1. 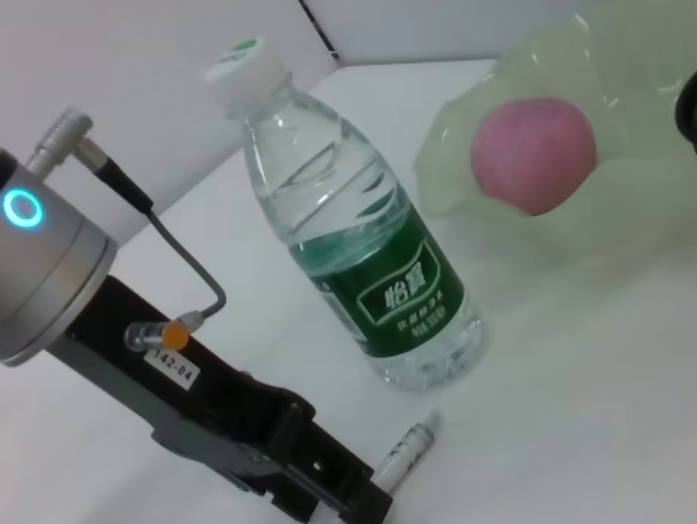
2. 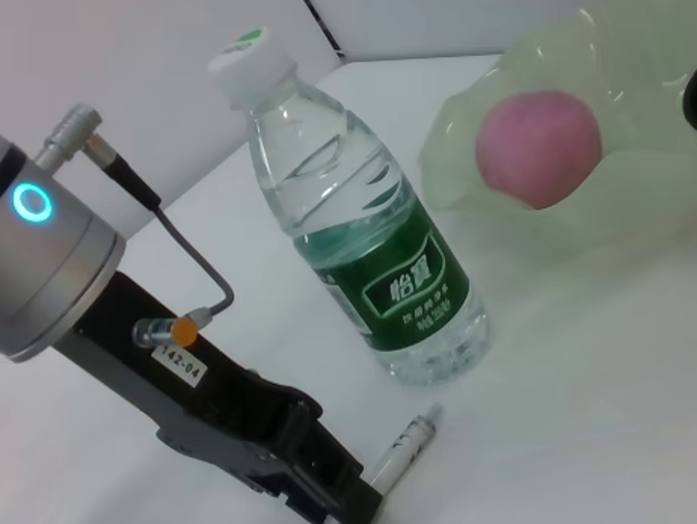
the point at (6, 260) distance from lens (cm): 29.0
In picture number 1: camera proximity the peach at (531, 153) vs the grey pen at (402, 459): grey pen
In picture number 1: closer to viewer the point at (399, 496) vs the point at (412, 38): point at (399, 496)
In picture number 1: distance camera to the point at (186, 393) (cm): 32.2
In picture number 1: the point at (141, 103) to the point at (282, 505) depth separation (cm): 47.4
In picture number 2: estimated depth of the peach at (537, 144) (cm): 46.5
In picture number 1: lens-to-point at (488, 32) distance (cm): 72.6
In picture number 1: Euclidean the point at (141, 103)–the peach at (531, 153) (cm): 50.6
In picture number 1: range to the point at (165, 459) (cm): 52.4
